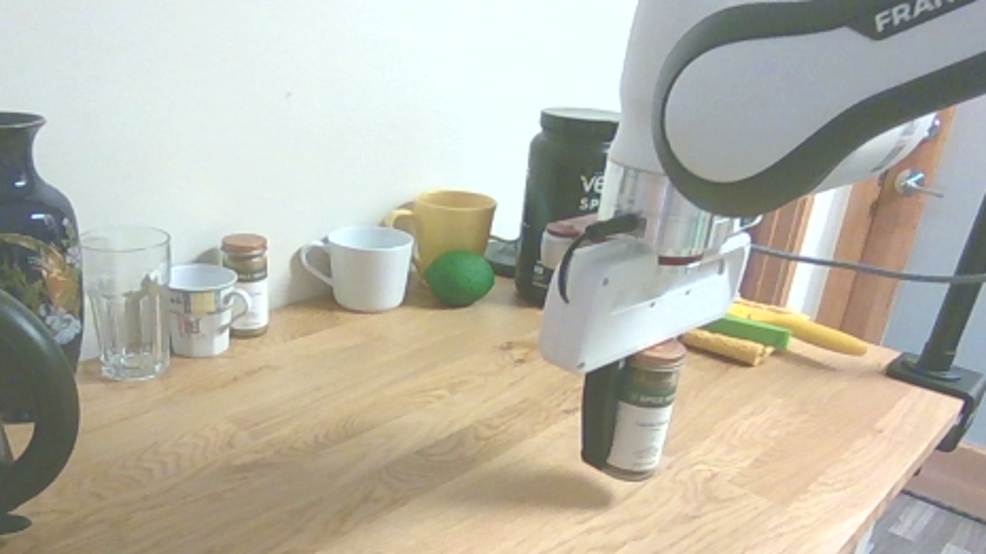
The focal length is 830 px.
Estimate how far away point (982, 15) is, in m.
0.324
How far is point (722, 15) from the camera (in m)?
0.395
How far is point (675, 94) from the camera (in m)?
0.406
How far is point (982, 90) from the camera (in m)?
0.336
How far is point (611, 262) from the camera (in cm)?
51.5
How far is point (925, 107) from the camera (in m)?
0.346
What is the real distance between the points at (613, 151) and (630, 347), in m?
0.132
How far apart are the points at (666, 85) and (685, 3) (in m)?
0.102
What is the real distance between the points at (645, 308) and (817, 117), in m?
0.206
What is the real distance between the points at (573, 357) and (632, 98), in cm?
16.6
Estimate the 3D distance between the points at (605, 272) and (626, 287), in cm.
3.4
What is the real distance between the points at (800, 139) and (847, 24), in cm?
4.9
